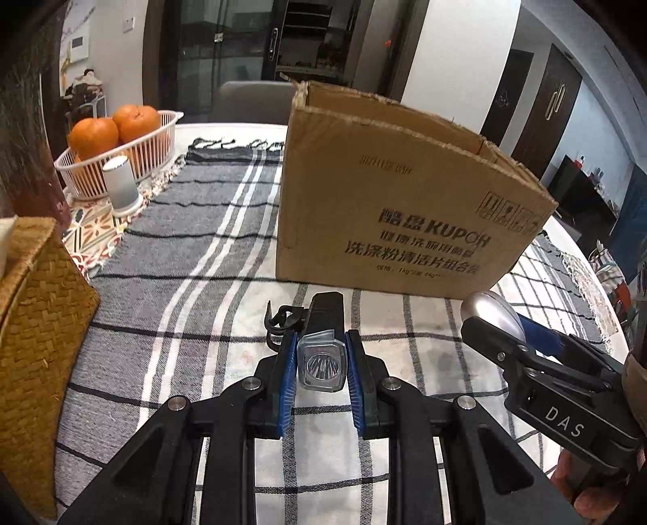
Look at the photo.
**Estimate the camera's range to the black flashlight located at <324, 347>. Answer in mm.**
99 mm.

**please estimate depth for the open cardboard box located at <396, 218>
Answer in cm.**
16.3 cm.

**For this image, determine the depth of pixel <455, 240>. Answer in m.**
0.175 m.

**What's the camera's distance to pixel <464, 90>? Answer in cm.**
97.1 cm.

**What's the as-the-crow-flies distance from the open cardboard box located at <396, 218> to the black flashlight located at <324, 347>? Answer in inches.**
4.2 in.

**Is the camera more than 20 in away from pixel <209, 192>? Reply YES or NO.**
NO.

